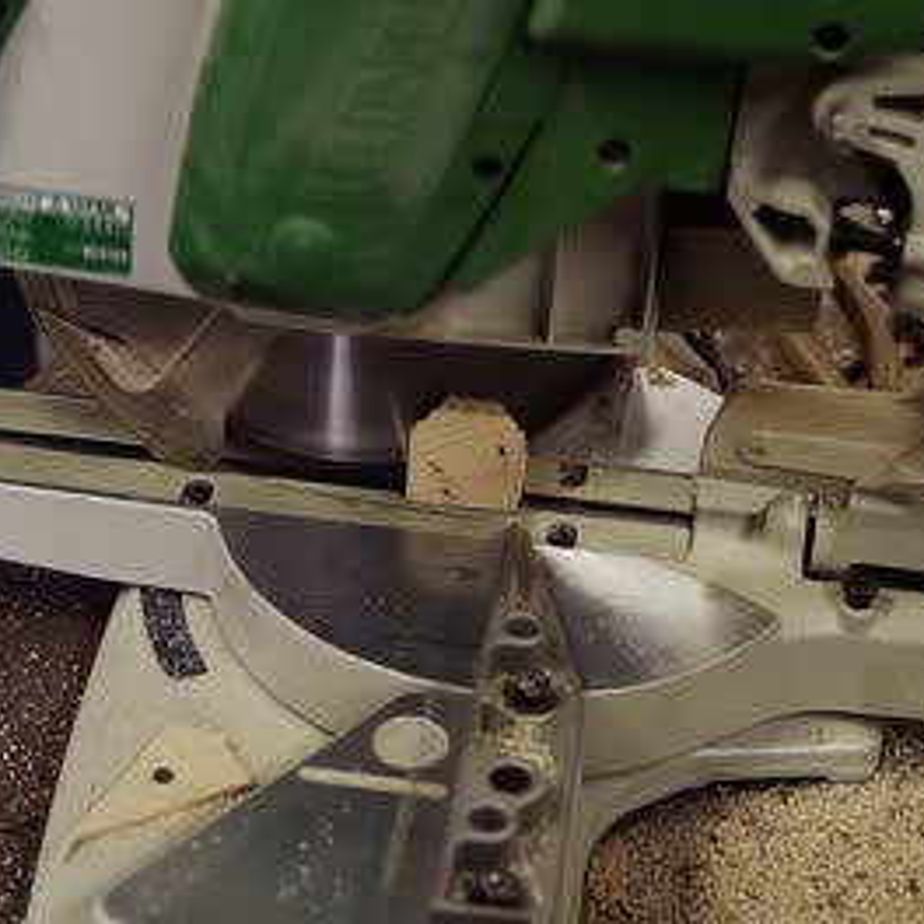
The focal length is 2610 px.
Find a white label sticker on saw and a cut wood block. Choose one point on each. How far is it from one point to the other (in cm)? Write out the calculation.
White label sticker on saw: at (50, 232), depth ≈ 107.0 cm
Cut wood block: at (467, 456), depth ≈ 112.6 cm
Gap in the image plane ≈ 19.4 cm
Depth gap = 112.6 - 107.0 = 5.6 cm
Total distance = sqrt(gap in the image plane^2 + depth gap^2) = sqrt(19.4^2 + 5.6^2) = 20.2 cm
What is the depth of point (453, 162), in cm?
99.2
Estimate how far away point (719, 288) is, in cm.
110.9
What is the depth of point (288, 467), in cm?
116.3
